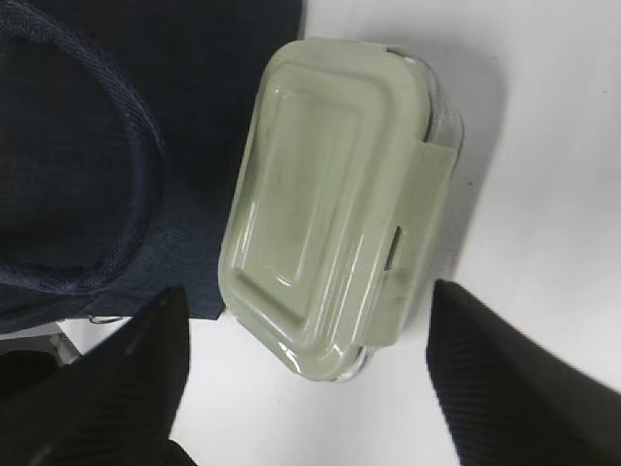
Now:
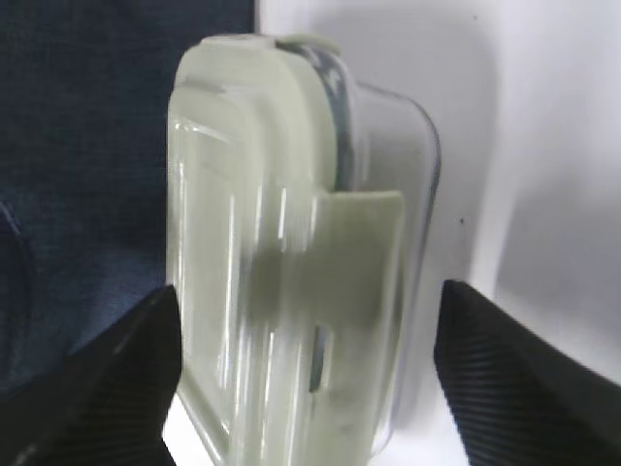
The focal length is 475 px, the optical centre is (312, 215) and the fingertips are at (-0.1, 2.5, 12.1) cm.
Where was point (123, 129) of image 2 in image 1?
[200, 91]
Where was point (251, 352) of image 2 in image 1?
[343, 247]
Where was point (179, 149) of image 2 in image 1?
[275, 110]
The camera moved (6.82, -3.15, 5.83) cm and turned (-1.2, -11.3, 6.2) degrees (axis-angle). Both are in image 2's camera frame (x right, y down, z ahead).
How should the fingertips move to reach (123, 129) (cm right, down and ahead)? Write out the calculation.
Same point in image 1: (200, 91)
Lens distortion: small
Corrected for the turn = (200, 91) rotated by (1.2, 11.3, -6.2) degrees = (282, 92)
Parallax in x = 282 - 123 = 159 px
Pixels from centre = 282 - 312 = -30 px
Depth = (focal length * move right - pixels from centre * move ahead) / parallax = (475 * 6.82 - (-30) * 5.83) / 159 = (3239.5 - (-174.9)) / 159 = 3414.4 / 159 = 21.5 cm
Right of the camera = (x - centre x) * depth / focal length = (123 - 312) * 21.5 / 475 = -8.6 cm
Down from the camera = (y - centre y) * depth / focal length = (129 - 215) * 21.5 / 475 = -3.9 cm
From the fingertips = (right, down, depth) - fingertips = (-8.6, -3.9, 21.5) - (-0.1, 2.5, 12.1) = (-8.5, -6.4, 9.4) cm
If I closed now, would that point be between the fingertips? no
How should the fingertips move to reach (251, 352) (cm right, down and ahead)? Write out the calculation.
Same point in image 1: (343, 247)
Lens distortion: small
Corrected for the turn = (343, 247) rotated by (1.2, 11.3, -6.2) degrees = (442, 229)
Parallax in x = 442 - 251 = 191 px
Pixels from centre = 442 - 312 = 130 px
Depth = (focal length * move right - pixels from centre * move ahead) / parallax = (475 * 6.82 - 130 * 5.83) / 191 = (3239.5 - 757.9) / 191 = 2481.6 / 191 = 13.0 cm
Right of the camera = (x - centre x) * depth / focal length = (251 - 312) * 13.0 / 475 = -1.7 cm
Down from the camera = (y - centre y) * depth / focal length = (352 - 215) * 13.0 / 475 = 3.7 cm
From the fingertips = (right, down, depth) - fingertips = (-1.7, 3.7, 13.0) - (-0.1, 2.5, 12.1) = (-1.6, 1.2, 0.9) cm
If I closed now, would that point be between the fingertips? maybe
